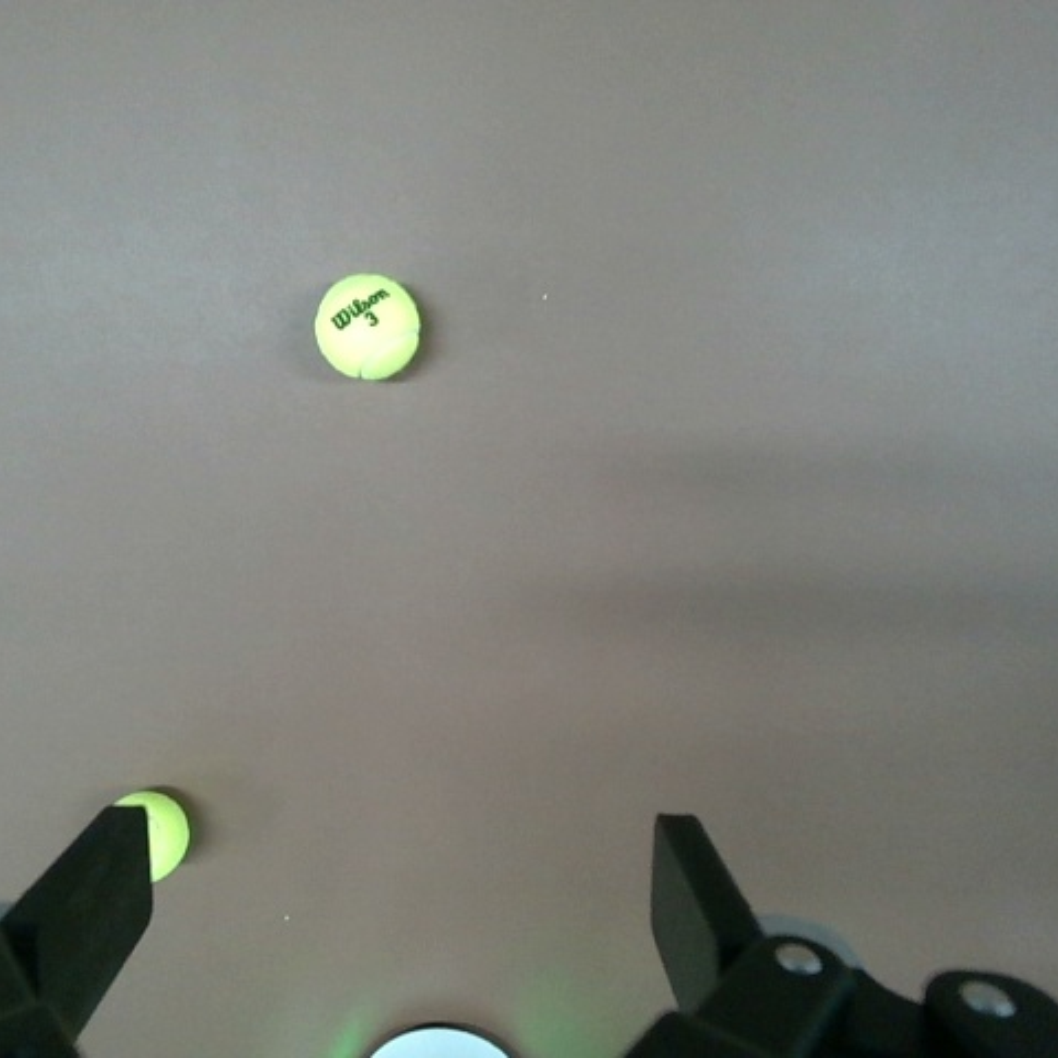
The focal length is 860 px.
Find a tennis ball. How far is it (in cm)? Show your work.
Position in the image: (369, 318)
Edge pixels: (368, 274), (368, 378)
Span in pixels = 378 - 274 = 104 px
Actual span ~ 6.6 cm
Distance from the camera = focal length * actual span / span in pixels = 860 * 6.6 / 104 = 54.6 cm
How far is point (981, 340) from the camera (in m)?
0.59
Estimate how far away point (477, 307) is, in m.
0.60
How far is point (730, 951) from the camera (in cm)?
11.5
